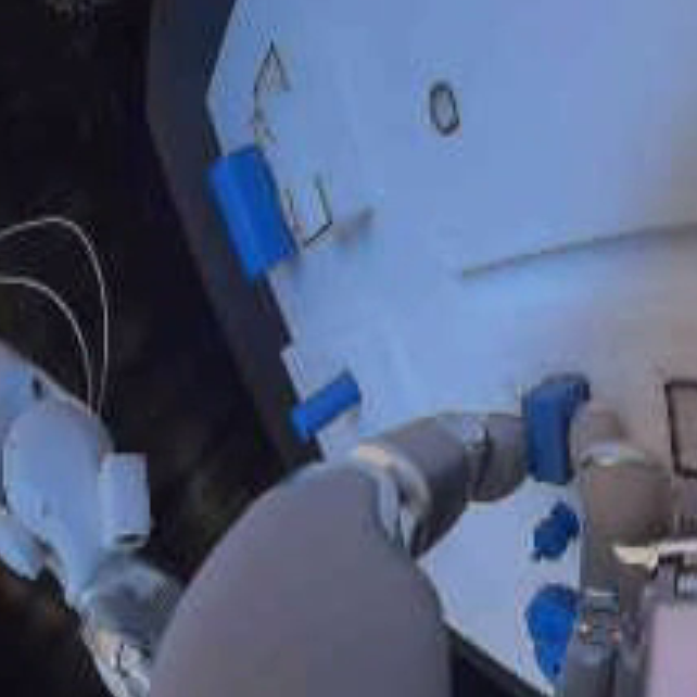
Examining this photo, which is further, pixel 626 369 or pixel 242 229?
pixel 242 229

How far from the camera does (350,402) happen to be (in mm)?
248

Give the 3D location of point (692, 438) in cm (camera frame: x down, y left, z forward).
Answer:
(1.4, -8.6, 8.8)

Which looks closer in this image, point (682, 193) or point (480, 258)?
point (682, 193)

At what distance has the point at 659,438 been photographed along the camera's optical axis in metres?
0.097

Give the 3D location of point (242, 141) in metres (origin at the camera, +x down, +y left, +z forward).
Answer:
(-0.111, 0.075, 0.303)

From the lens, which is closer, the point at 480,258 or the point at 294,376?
the point at 480,258

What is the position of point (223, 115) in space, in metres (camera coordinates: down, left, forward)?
(-0.137, 0.097, 0.327)

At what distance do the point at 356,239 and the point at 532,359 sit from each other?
0.108 meters

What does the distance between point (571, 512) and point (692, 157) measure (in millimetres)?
117

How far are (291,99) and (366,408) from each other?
0.452 feet

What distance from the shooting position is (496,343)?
151 mm

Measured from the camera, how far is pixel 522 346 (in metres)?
0.140

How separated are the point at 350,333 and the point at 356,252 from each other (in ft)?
0.147

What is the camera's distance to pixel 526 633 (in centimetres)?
22.5

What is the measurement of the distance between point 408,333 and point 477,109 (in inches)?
3.79

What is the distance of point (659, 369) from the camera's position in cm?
9.4

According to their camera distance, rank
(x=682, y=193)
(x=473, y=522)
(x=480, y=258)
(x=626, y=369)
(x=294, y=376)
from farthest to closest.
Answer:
(x=294, y=376)
(x=473, y=522)
(x=480, y=258)
(x=626, y=369)
(x=682, y=193)

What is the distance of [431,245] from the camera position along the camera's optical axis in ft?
0.548

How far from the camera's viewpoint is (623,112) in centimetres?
8.3

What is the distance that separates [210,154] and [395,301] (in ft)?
0.934

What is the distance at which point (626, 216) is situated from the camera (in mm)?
89

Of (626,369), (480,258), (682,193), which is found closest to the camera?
(682,193)
